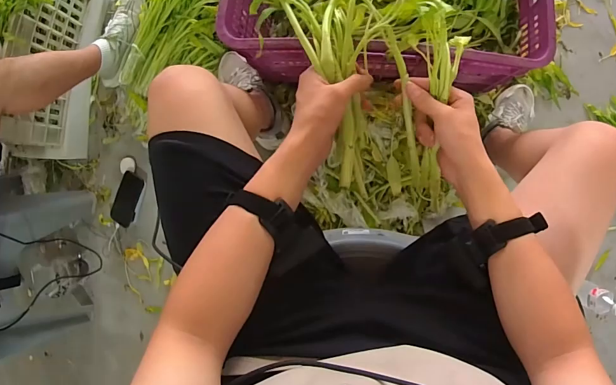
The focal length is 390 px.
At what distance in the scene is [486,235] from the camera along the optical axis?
1.300ft

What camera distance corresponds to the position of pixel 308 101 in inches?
17.39

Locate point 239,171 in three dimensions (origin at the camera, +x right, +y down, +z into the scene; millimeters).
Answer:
(-79, -23, 440)

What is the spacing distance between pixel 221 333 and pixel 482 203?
31.6 cm

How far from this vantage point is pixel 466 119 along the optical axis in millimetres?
408

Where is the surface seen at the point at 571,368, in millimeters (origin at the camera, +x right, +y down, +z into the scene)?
(251, 186, 297)

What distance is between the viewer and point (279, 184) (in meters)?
0.420

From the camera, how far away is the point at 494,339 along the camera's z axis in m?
0.402

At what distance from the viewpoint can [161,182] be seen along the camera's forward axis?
1.488ft

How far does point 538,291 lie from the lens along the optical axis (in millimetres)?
348

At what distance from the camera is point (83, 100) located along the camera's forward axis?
1014mm

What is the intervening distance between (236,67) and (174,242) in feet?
2.011

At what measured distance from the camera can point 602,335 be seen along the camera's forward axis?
3.020 feet

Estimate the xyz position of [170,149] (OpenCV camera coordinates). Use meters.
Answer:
(-0.162, -0.047, 0.431)
